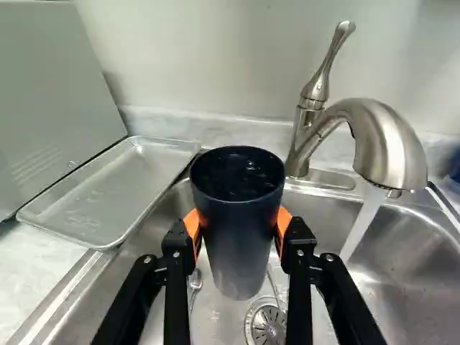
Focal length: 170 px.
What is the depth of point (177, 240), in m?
0.125
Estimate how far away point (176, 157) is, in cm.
47.4
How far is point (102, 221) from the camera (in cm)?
31.0
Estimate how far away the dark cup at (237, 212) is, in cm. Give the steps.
Actual size ≈ 14.7 cm
Edges: (237, 146), (237, 299)
Size in the image = 299 - 146 = 153 px
Distance = focal length * actual size / size in the image = 170 * 14.7 / 153 = 16.3 cm
